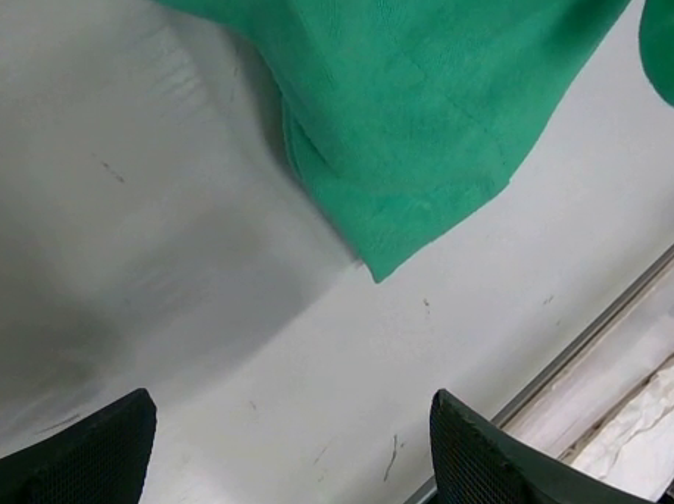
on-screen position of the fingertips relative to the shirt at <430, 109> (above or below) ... below
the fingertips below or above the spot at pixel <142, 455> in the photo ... above
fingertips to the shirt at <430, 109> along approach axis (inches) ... 2.0
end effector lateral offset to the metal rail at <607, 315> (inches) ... right by 8.4
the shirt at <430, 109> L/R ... right
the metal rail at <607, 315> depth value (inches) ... 16.1
